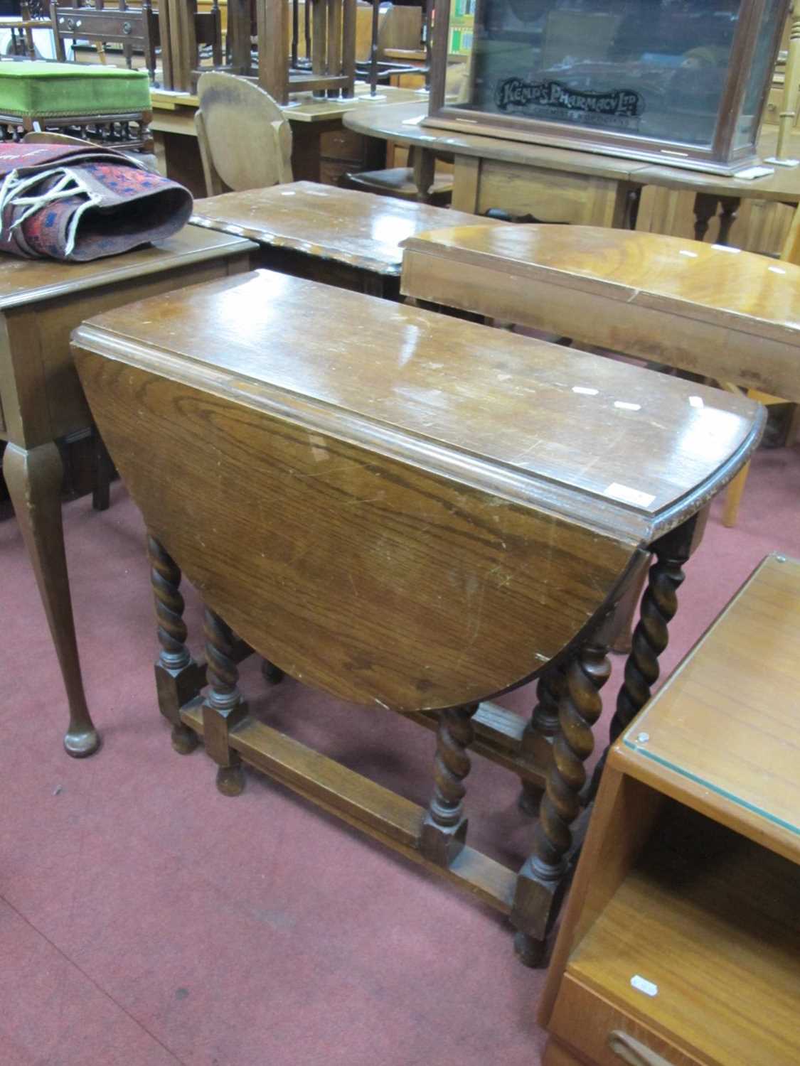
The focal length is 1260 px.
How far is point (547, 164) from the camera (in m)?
3.42
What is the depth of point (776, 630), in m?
1.72
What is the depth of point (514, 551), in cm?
158.2
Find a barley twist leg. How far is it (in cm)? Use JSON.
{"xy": [173, 646], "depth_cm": 218.3}
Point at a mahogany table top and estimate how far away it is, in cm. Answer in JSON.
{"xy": [328, 222], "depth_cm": 255.8}
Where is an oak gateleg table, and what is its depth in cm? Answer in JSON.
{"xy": [403, 532], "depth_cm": 166.3}
